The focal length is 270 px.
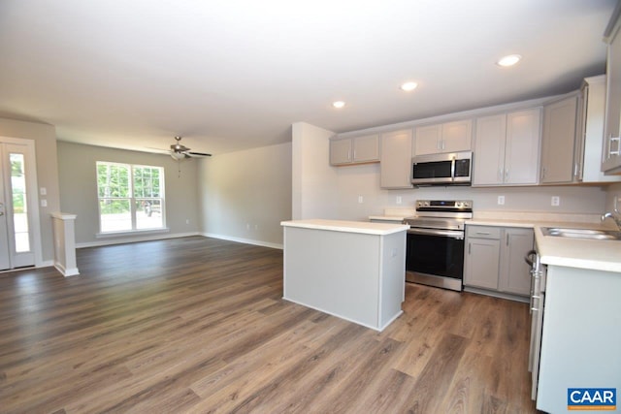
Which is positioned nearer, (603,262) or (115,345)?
(603,262)

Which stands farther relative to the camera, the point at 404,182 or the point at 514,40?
the point at 404,182

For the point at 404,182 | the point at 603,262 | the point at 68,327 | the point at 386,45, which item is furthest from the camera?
the point at 404,182

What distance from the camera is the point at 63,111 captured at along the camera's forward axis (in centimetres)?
377

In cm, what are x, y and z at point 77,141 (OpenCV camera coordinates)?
(-505, -143, 585)

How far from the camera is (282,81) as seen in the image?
2762 mm

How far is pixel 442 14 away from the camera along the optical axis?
1.74 meters

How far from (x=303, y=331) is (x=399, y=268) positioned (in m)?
1.14

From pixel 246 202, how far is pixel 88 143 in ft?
12.1

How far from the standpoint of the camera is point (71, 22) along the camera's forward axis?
183 cm

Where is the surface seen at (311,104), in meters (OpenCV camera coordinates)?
(0.02, -1.29, 3.40)

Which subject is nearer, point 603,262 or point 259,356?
point 603,262

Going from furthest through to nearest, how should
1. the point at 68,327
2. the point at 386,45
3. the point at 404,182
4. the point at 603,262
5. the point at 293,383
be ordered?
the point at 404,182
the point at 68,327
the point at 386,45
the point at 293,383
the point at 603,262

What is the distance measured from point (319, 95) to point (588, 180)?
2.68 meters

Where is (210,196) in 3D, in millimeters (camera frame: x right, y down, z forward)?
(-2938, -312, 7910)

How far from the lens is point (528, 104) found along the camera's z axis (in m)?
3.19

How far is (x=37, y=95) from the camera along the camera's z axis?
3.15 m

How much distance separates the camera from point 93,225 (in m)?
6.48

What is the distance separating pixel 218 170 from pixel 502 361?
282 inches

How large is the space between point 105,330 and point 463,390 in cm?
292

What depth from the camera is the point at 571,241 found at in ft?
5.76

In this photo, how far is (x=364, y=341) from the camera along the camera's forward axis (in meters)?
2.27

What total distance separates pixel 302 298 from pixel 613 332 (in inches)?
93.2
